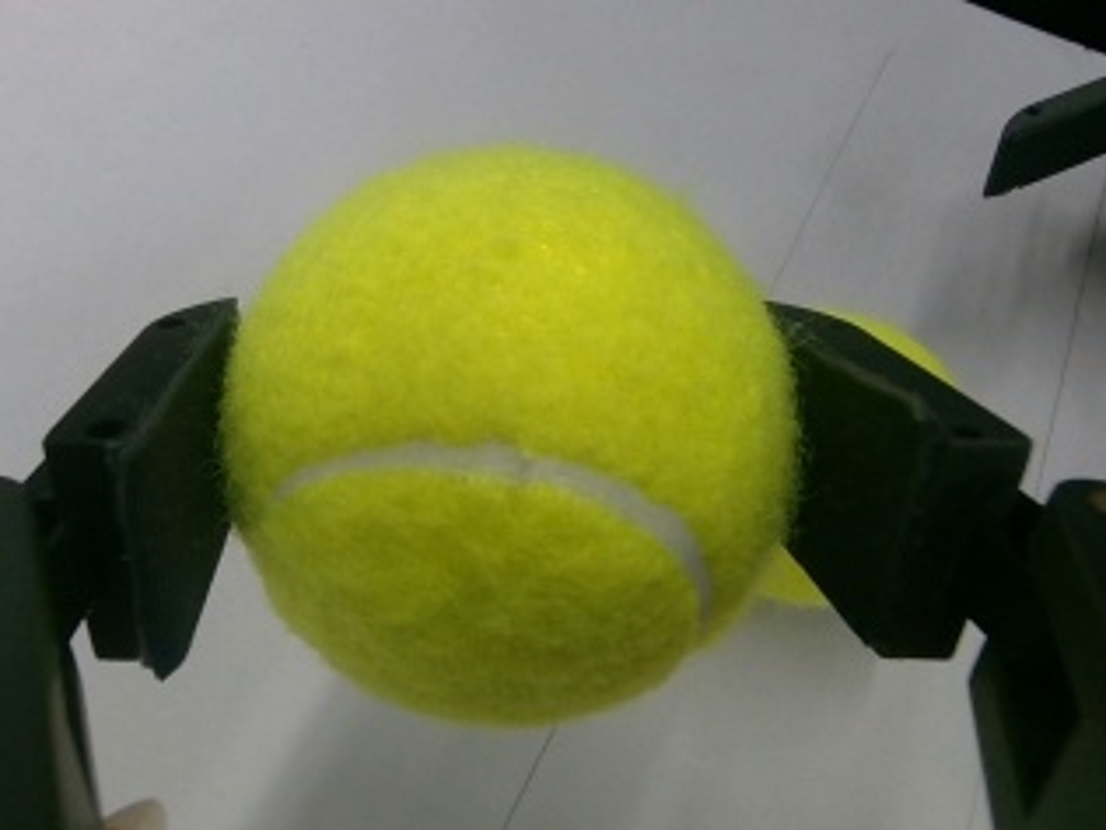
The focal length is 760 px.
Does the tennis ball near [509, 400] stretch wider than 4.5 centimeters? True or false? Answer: true
